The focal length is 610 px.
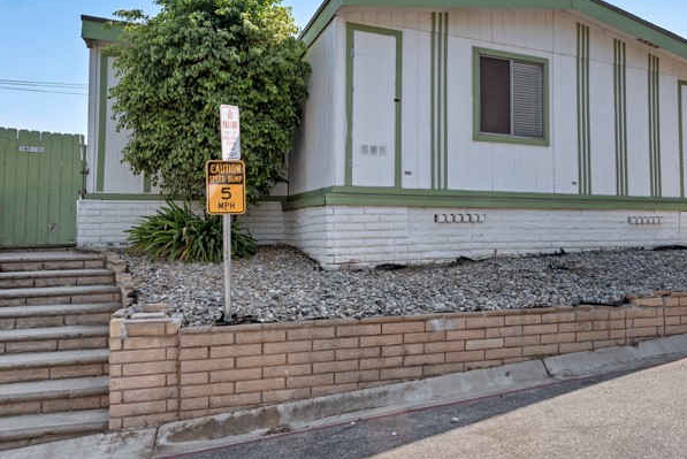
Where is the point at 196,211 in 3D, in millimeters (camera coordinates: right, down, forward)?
(-2240, -304, 9959)

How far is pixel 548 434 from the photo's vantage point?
4.43 metres

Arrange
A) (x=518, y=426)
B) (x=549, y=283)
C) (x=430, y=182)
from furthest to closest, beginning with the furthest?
(x=430, y=182) → (x=549, y=283) → (x=518, y=426)

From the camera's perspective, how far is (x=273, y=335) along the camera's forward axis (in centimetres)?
548

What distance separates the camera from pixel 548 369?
602cm

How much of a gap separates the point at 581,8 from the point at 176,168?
21.9 feet

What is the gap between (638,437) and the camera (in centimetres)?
419

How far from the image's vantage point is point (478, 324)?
19.6 feet

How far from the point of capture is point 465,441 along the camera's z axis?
4495 mm

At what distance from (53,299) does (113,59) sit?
457 cm

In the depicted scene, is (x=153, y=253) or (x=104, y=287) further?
(x=153, y=253)

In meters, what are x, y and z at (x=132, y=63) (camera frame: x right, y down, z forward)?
(-2.88, -2.32, 8.92)

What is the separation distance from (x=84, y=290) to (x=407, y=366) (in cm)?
382

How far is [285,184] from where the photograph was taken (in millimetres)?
10564

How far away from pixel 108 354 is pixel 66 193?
504 cm

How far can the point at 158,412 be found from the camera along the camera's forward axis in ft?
17.3

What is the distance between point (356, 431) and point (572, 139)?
6649 millimetres

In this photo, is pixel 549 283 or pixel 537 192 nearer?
pixel 549 283

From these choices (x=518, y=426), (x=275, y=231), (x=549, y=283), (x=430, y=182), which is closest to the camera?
(x=518, y=426)

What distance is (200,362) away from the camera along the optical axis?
536 centimetres

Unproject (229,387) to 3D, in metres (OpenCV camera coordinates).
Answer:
(-0.93, 1.32, 5.41)

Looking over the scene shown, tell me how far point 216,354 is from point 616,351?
4111 mm

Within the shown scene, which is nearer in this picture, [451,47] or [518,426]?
[518,426]
